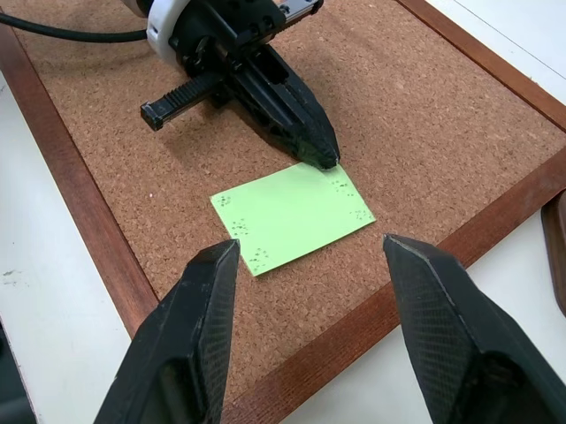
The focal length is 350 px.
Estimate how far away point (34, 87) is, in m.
0.222
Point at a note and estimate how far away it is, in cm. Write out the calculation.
Position in the image: (292, 215)
Edges: (232, 237), (353, 184)
Apparent size = √((353 − 232)² + (237 − 184)²) = 132 px
Actual size ≈ 7.5 cm
Depth = focal length × actual size / apparent size = 350 × 7.5 / 132 = 19.9 cm
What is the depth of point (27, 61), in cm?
23.2
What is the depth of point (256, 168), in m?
0.199
